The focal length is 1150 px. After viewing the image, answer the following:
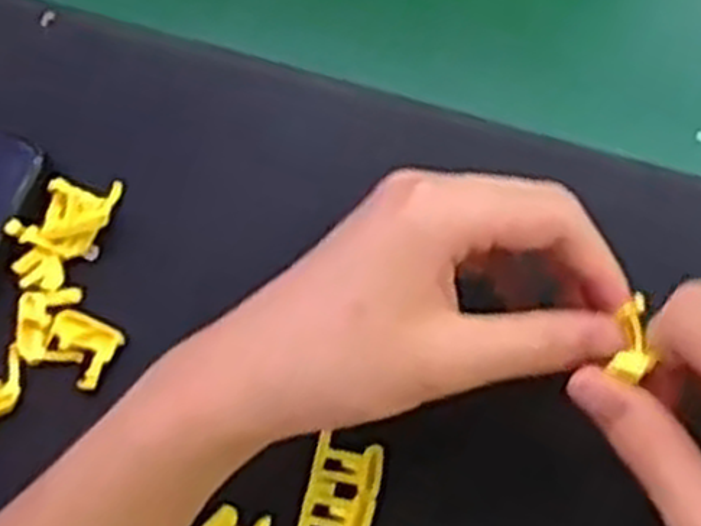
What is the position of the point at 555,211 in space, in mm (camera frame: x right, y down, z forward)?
(67, -17, 368)

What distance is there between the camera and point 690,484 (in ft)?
1.166

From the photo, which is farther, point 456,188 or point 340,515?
point 340,515

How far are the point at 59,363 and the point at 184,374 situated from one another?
10.1cm

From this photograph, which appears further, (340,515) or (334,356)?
(340,515)

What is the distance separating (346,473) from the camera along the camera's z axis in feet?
1.422

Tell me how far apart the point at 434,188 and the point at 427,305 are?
0.123 ft

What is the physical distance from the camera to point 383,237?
1.209 feet

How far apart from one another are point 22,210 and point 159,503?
0.156 meters

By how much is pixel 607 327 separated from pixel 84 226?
221 mm

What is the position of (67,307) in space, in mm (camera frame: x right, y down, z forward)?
(-112, 16, 470)

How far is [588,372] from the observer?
14.50 inches

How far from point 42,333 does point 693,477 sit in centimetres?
25.4

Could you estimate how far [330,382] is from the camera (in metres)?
0.370

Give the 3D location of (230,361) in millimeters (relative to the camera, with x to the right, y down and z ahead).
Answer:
(-38, 31, 376)

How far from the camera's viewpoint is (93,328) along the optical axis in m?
0.462

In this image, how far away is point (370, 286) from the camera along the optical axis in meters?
0.368

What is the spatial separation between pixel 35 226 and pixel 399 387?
0.600 feet

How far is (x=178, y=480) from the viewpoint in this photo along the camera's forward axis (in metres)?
0.377

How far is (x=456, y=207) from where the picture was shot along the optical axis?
0.365 m
